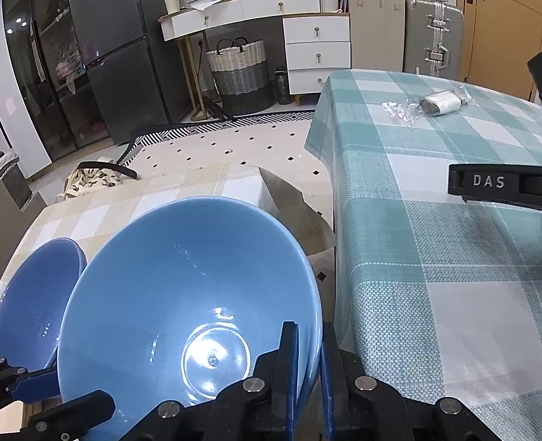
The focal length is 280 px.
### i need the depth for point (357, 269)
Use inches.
~6.1 inches.

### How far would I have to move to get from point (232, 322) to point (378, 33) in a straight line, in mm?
~1525 millimeters.

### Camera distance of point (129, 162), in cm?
~139.4 centimeters.

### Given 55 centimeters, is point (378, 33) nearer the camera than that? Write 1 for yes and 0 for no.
0

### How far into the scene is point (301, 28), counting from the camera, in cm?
~117.5 centimeters.

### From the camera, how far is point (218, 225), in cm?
~16.9 centimeters.

